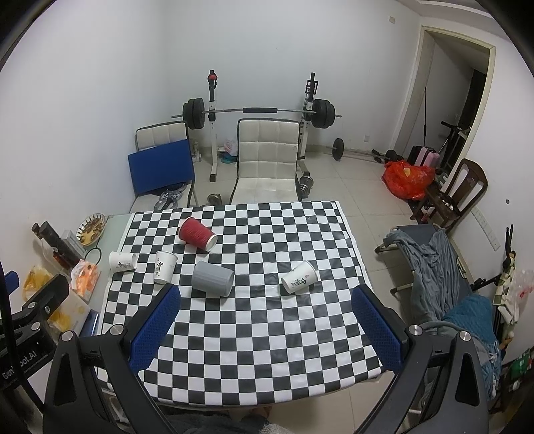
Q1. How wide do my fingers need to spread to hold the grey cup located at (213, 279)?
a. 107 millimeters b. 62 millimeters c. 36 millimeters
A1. a

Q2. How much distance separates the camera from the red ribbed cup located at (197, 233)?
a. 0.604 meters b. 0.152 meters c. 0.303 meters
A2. a

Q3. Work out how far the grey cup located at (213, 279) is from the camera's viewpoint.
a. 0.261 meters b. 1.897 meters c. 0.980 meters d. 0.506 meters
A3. d

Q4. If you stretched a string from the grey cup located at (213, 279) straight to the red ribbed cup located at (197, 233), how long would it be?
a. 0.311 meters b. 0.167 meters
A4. b

